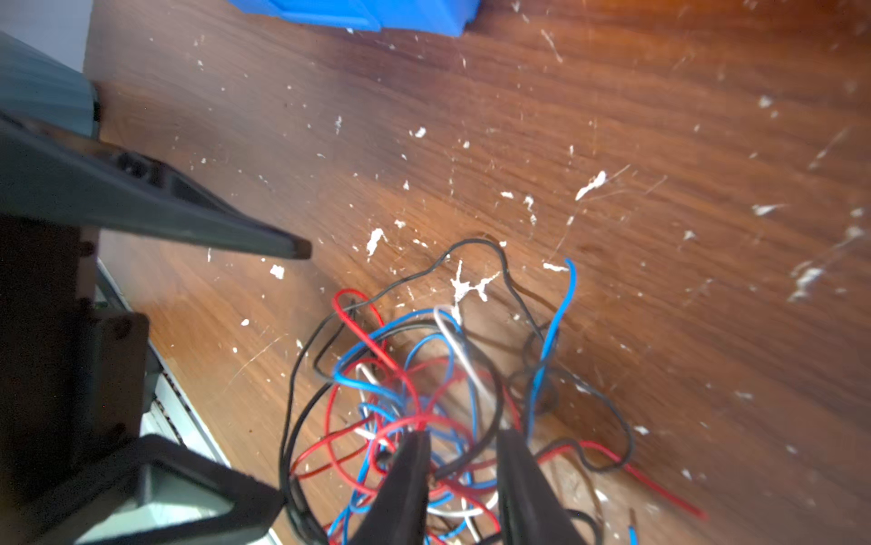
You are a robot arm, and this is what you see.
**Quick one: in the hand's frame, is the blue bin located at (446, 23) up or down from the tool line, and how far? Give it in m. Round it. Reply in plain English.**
The up/down offset of the blue bin located at (446, 23) from the tool axis, in the gripper frame, is 0.12 meters up.

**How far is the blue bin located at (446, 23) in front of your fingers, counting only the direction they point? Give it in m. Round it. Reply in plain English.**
The blue bin located at (446, 23) lies ahead of the gripper tips, along the gripper axis, by 0.09 meters.

